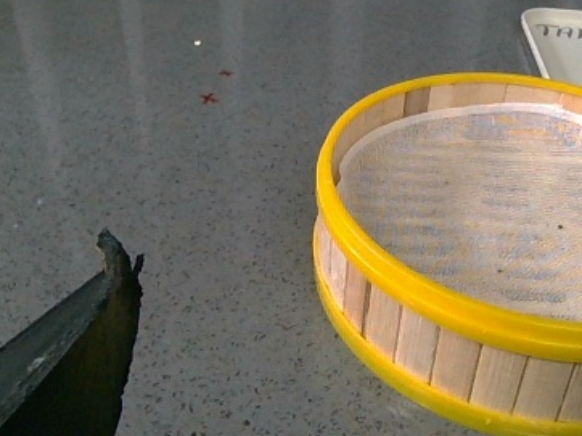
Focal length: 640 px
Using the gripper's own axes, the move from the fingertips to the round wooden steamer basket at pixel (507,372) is 5.5 cm to the right, 13.1 cm down and 9.5 cm forward.
